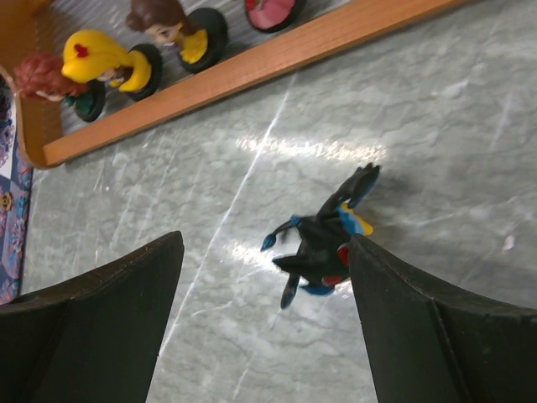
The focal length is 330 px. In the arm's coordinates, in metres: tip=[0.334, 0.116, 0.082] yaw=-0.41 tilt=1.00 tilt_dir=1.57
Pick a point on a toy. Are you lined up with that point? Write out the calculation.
Toy: pixel (198, 35)
Going straight down, the gripper lands at: (295, 235)
Error right in the picture ≈ -0.076 m
Error up in the picture ≈ 0.129 m
Picture right, in the arm's axes = (cos(yaw), sin(yaw)) = (cos(-0.41), sin(-0.41)) = (0.917, -0.399)
Picture up, in the arm's axes = (-sin(yaw), cos(yaw)) = (0.399, 0.917)
Move = error right × picture right + error up × picture up = -0.076 × (0.917, -0.399) + 0.129 × (0.399, 0.917) = (-0.018, 0.149) m
New position = tip + move = (0.334, 0.116) + (-0.018, 0.149) = (0.316, 0.265) m
Distance to move = √((-0.018)² + 0.149²) = 0.150 m
Lined up (within 0.02 m)? 0.150 ≥ 0.02, so no
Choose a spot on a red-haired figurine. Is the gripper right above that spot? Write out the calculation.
Red-haired figurine: pixel (39, 80)
Going straight down, the gripper lands at: (295, 235)
Error right in the picture ≈ -0.204 m
Error up in the picture ≈ 0.111 m
Picture right, in the arm's axes = (cos(yaw), sin(yaw)) = (cos(-0.41), sin(-0.41)) = (0.917, -0.399)
Picture up, in the arm's axes = (-sin(yaw), cos(yaw)) = (0.399, 0.917)
Move = error right × picture right + error up × picture up = -0.204 × (0.917, -0.399) + 0.111 × (0.399, 0.917) = (-0.143, 0.183) m
New position = tip + move = (0.334, 0.116) + (-0.143, 0.183) = (0.191, 0.299) m
Distance to move = √((-0.143)² + 0.183²) = 0.232 m
Lined up (within 0.02 m)? 0.232 ≥ 0.02, so no
